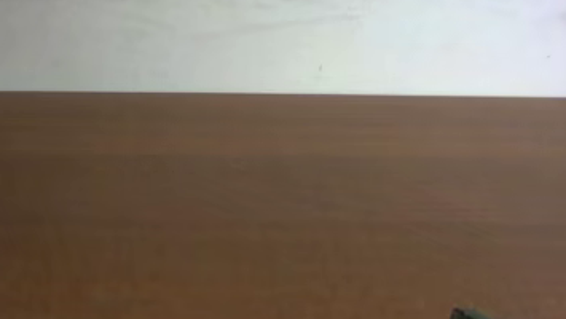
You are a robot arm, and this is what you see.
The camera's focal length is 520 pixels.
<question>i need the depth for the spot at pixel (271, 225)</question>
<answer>The spot at pixel (271, 225) is at a depth of 40.7 centimetres.</answer>
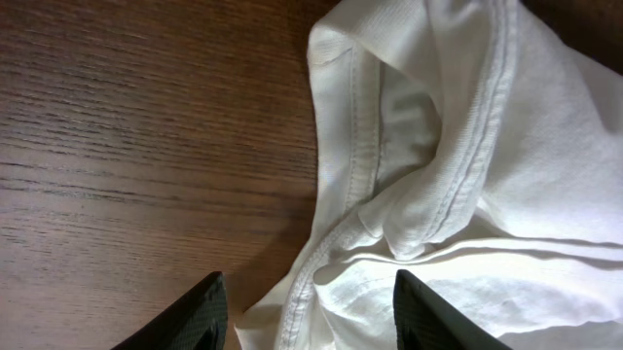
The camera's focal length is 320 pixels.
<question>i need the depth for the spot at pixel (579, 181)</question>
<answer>The spot at pixel (579, 181) is at a depth of 9.3 centimetres.</answer>
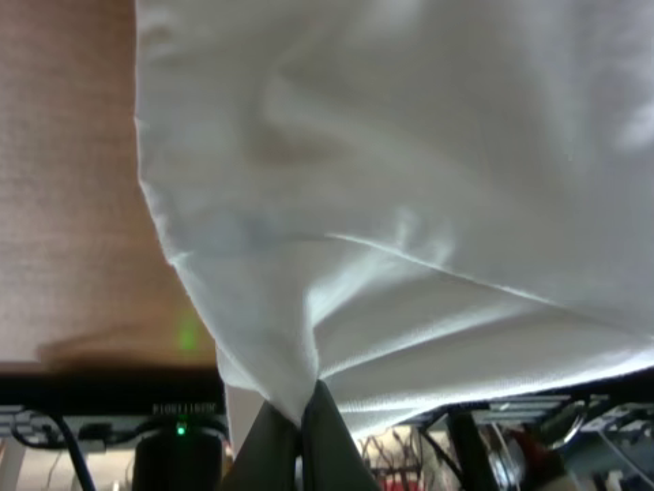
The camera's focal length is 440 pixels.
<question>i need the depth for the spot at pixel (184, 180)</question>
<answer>The spot at pixel (184, 180) is at a depth of 16.0 centimetres.</answer>
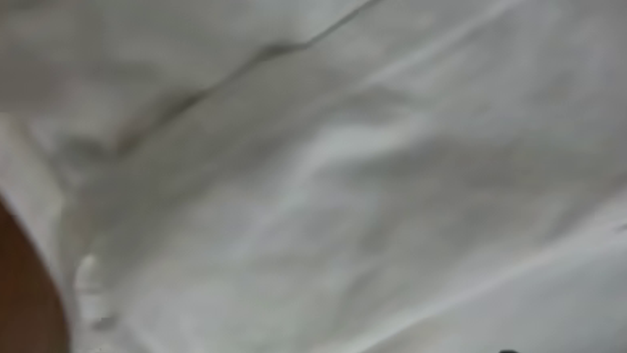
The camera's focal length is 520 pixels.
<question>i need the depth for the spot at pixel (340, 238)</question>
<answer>The spot at pixel (340, 238) is at a depth of 16.9 centimetres.</answer>
